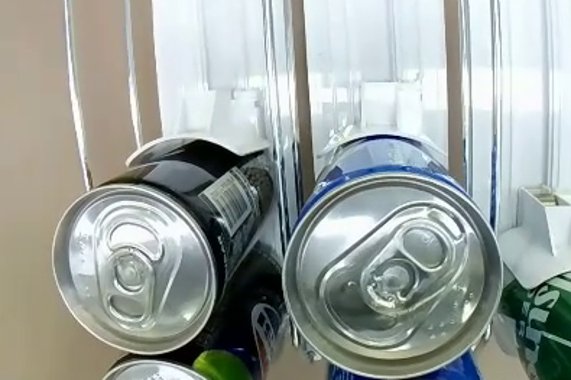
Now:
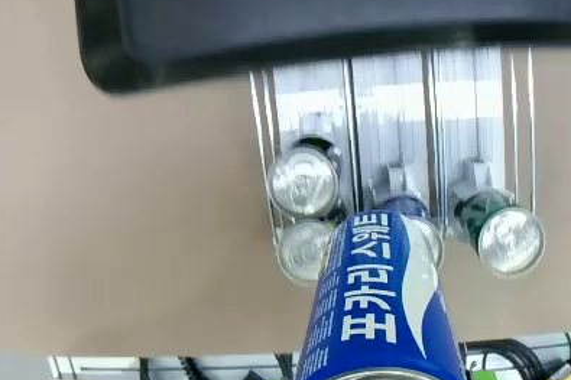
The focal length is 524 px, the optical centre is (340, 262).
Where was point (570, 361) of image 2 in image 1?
out of view
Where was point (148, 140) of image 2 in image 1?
out of view
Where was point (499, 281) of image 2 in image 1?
out of view
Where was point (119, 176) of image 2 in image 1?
out of view
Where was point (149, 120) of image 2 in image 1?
out of view
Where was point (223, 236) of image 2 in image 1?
hidden
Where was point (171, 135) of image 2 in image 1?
out of view
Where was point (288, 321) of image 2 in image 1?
out of view
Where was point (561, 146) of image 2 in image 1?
out of view
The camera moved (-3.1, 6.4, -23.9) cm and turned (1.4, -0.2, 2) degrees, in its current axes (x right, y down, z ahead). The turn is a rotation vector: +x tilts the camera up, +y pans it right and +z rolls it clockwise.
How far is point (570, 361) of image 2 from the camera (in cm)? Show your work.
Same point in image 1: out of view, so can't triangulate
Estimated depth ≈ 72.4 cm
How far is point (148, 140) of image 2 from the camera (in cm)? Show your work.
Same point in image 1: out of view, so can't triangulate
Estimated depth ≈ 49.4 cm
